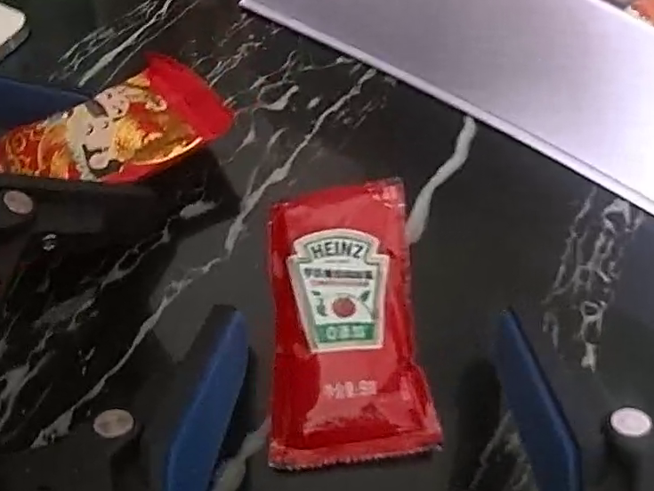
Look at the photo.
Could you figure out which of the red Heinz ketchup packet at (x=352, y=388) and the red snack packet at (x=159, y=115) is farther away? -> the red snack packet
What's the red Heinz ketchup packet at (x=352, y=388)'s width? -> ~3.3 cm
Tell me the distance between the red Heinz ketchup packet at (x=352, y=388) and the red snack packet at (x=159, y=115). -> ~9.4 cm
